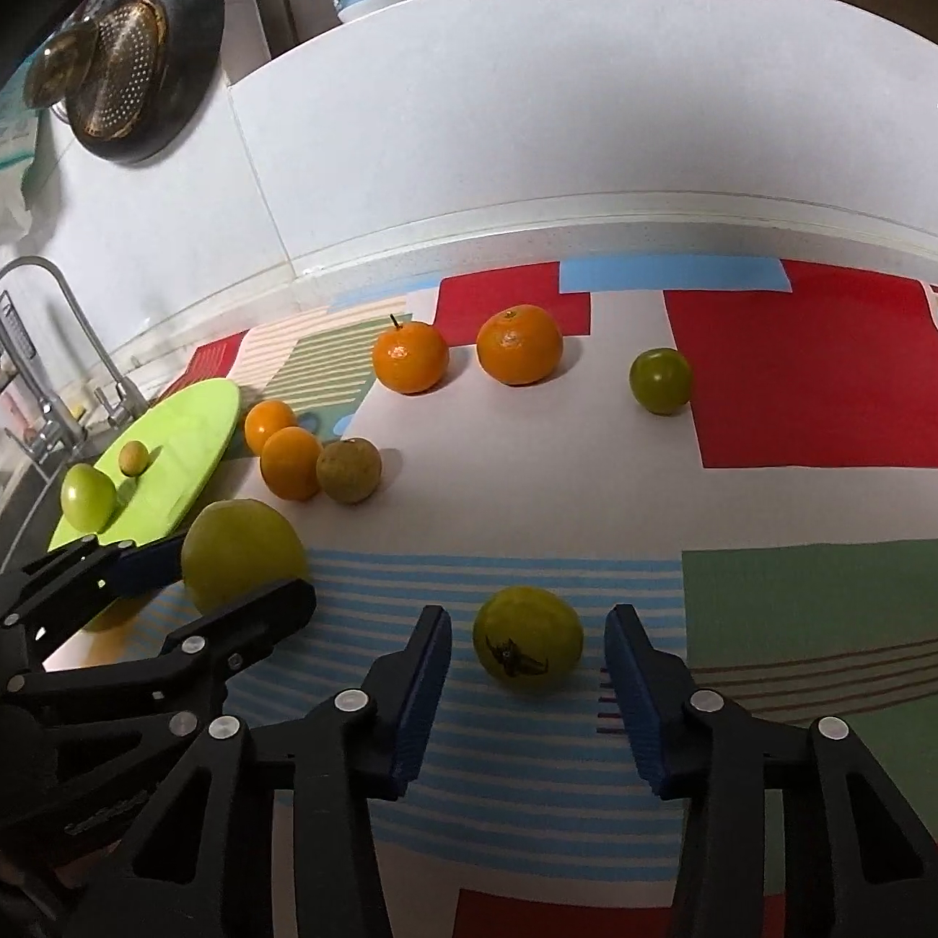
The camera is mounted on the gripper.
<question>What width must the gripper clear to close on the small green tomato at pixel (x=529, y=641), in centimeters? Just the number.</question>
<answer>2.9</answer>
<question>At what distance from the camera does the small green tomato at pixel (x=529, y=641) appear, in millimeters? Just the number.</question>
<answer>106</answer>
